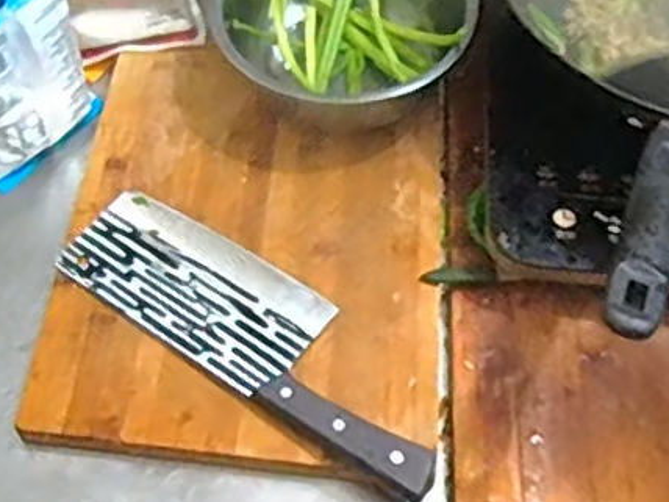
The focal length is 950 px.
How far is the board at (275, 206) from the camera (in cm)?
70.9
